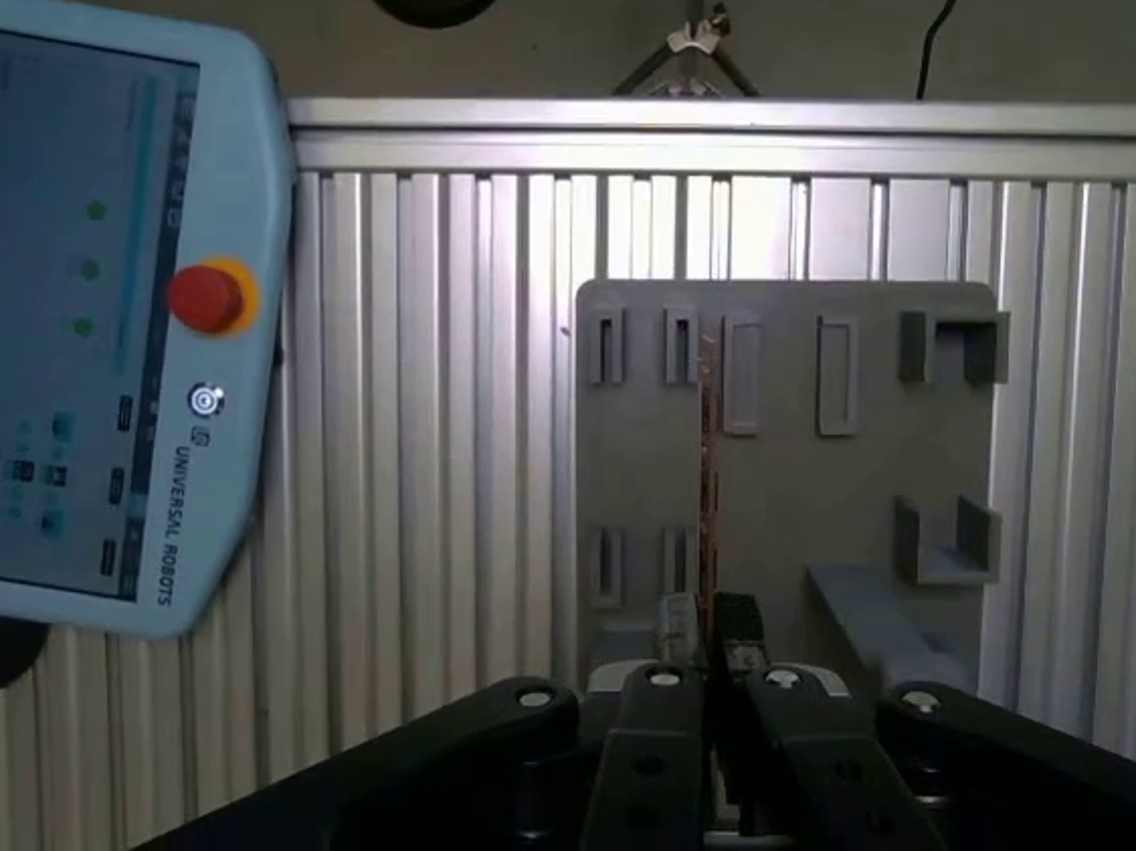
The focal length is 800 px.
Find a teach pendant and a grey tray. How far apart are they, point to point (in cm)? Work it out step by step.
Teach pendant: pixel (112, 324), depth: about 37.4 cm
Grey tray: pixel (839, 490), depth: about 39.7 cm
Offset across the image: about 35.8 cm
Depth offset = 39.7 - 37.4 = 2.3 cm
Distance = sqrt(offset across the image^2 + depth offset^2) = sqrt(35.8^2 + 2.3^2) = 35.9 cm
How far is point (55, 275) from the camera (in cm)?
37.3
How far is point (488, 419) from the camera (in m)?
0.407
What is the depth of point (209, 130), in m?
0.364
